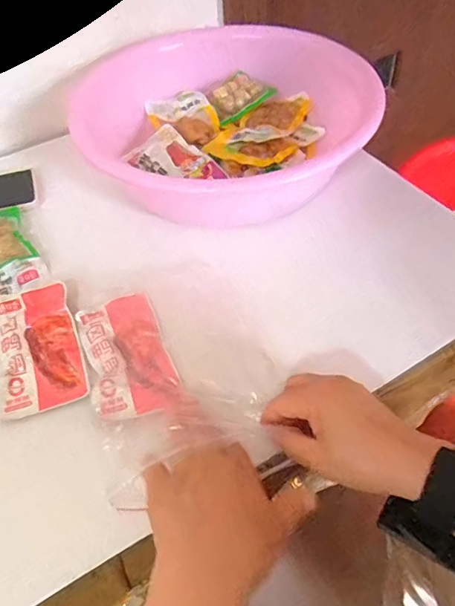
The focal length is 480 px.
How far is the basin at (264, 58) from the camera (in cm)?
59.5
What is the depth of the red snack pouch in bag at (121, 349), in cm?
44.8
